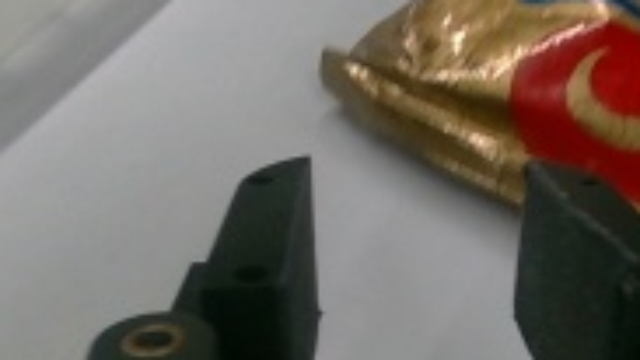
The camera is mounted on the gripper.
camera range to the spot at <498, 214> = 17 cm
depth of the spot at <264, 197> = 10 cm
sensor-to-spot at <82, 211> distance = 18 cm
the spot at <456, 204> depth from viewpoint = 17 cm
